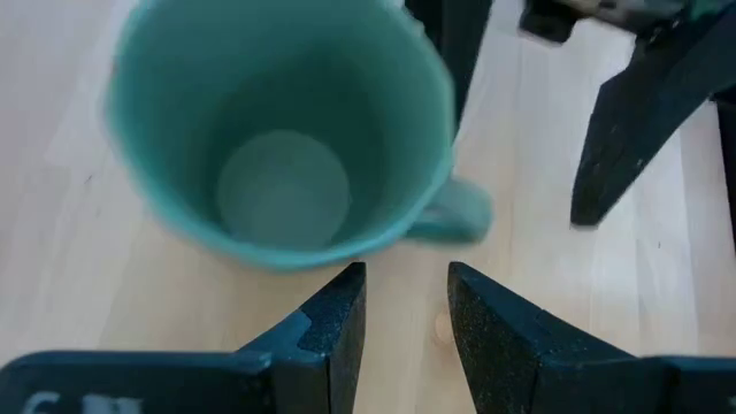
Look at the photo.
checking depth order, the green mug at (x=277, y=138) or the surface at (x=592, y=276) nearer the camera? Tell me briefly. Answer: The green mug at (x=277, y=138) is the nearer one.
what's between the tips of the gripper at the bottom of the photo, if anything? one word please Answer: nothing
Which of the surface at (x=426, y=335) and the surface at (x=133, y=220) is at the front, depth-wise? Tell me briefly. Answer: The surface at (x=133, y=220) is closer.
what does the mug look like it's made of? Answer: it looks like it's made of glazed ceramic.
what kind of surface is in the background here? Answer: it's a light-coloured wooden surface, with visible planks or strips.
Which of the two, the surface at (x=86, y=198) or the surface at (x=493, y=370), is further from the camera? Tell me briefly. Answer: It's the surface at (x=86, y=198).
